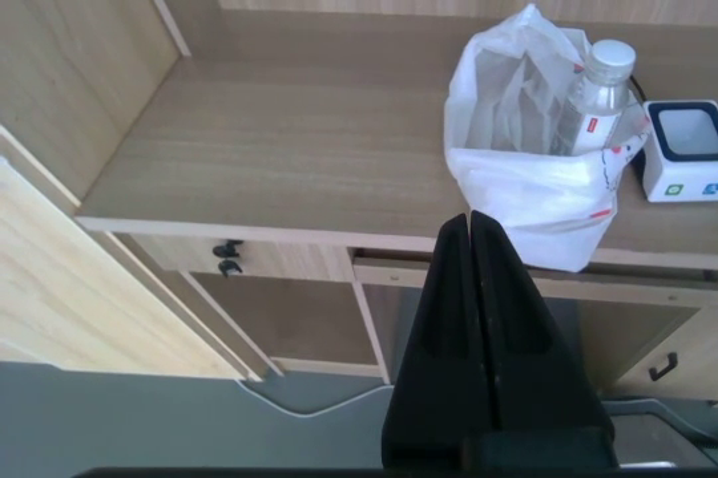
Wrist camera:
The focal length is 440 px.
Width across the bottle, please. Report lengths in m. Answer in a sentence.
The bottle has a width of 0.053 m.
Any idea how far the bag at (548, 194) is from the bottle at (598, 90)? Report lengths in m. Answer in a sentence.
The real-world distance between the bag at (548, 194) and the bottle at (598, 90) is approximately 0.098 m.
